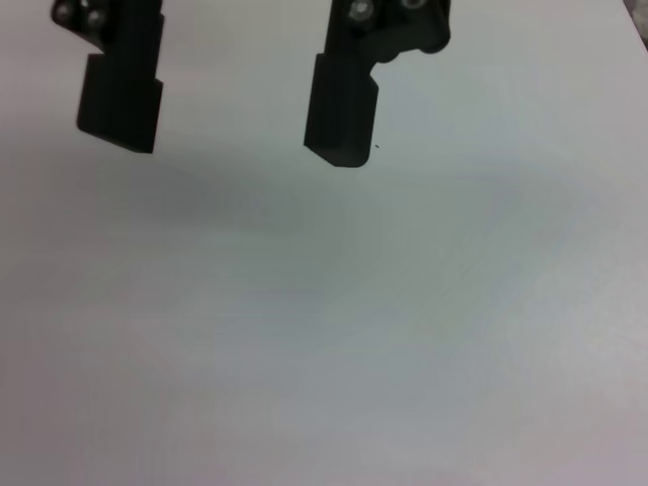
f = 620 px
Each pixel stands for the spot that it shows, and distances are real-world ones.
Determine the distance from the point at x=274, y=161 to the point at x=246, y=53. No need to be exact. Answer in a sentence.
Between the point at x=274, y=161 and the point at x=246, y=53, the distance is 7 centimetres.
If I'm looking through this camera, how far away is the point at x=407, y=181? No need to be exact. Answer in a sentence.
From the viewpoint of this photo, the point at x=407, y=181 is 28 centimetres away.
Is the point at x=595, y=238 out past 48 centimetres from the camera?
no
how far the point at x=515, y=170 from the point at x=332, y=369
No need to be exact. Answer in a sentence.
Between the point at x=515, y=170 and the point at x=332, y=369, the distance is 13 centimetres.
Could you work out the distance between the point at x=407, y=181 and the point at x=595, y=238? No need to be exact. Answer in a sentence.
The 3D distance between the point at x=407, y=181 and the point at x=595, y=238 comes to 8 centimetres.
